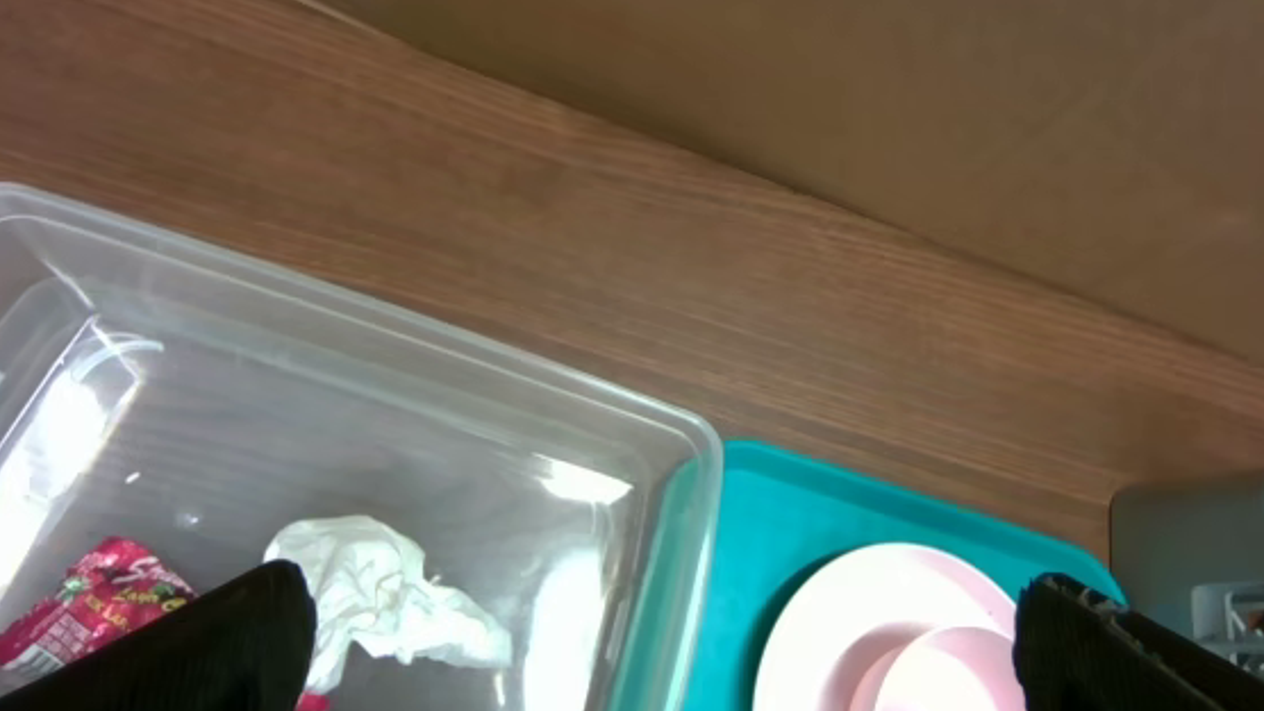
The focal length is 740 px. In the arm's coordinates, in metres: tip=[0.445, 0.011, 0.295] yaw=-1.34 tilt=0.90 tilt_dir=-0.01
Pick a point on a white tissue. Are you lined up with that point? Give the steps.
White tissue: pixel (385, 609)
Where the gripper would land if it went straight down: (491, 644)
Offset right in the image ~ -0.046 m
Offset up in the image ~ 0.012 m
Image right, in the arm's axes = (cos(yaw), sin(yaw)) = (cos(-1.34), sin(-1.34)) = (0.229, -0.973)
Image up, in the arm's axes = (-sin(yaw), cos(yaw)) = (0.973, 0.229)
Move = offset right * image right + offset up * image up = -0.046 * (0.229, -0.973) + 0.012 * (0.973, 0.229) = (0.001, 0.048) m
Target = tip + move = (0.445, 0.011) + (0.001, 0.048) = (0.446, 0.059) m
Distance to move = sqrt(0.001**2 + 0.048**2) = 0.048 m
Lined up (within 0.02 m)? 0.048 >= 0.02, so no
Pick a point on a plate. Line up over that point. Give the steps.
Plate: pixel (896, 591)
Where the gripper would land if it went straight down: (491, 644)
Offset right in the image ~ 0.221 m
Offset up in the image ~ 0.031 m
Image right, in the arm's axes = (cos(yaw), sin(yaw)) = (cos(-1.34), sin(-1.34)) = (0.229, -0.973)
Image up, in the arm's axes = (-sin(yaw), cos(yaw)) = (0.973, 0.229)
Move = offset right * image right + offset up * image up = 0.221 * (0.229, -0.973) + 0.031 * (0.973, 0.229) = (0.081, -0.208) m
Target = tip + move = (0.445, 0.011) + (0.081, -0.208) = (0.526, -0.197) m
Distance to move = sqrt(0.081**2 + (-0.208)**2) = 0.223 m
Lined up to begin with (within 0.02 m)? 0.223 >= 0.02, so no
